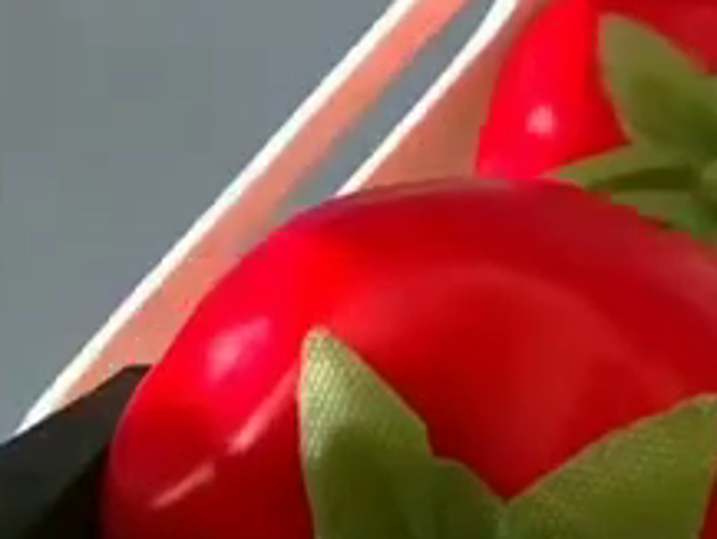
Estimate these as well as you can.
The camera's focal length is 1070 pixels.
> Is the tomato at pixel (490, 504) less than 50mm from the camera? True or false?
false
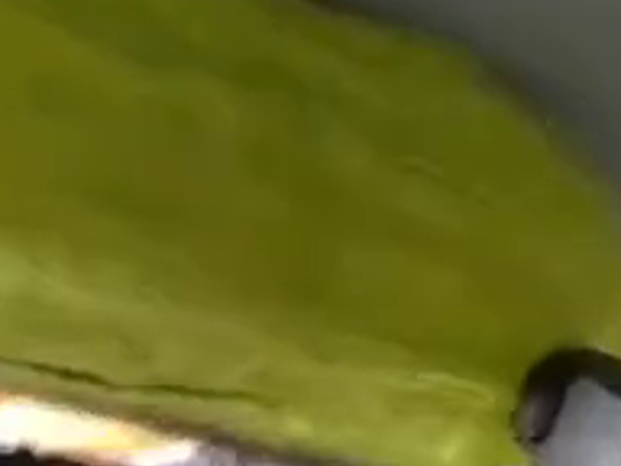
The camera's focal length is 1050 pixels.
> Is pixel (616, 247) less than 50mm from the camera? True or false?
false
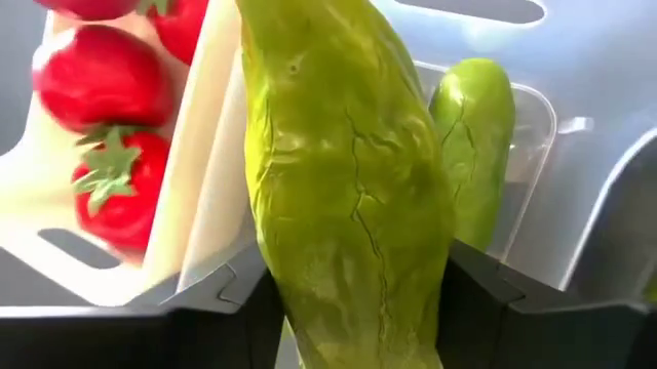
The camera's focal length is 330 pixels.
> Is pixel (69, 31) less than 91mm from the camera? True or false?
false
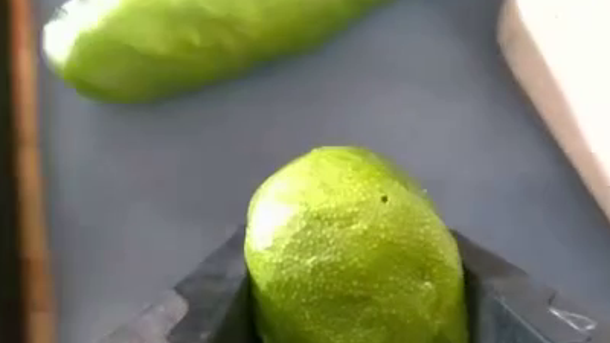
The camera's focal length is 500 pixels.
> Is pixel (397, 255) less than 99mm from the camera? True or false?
true
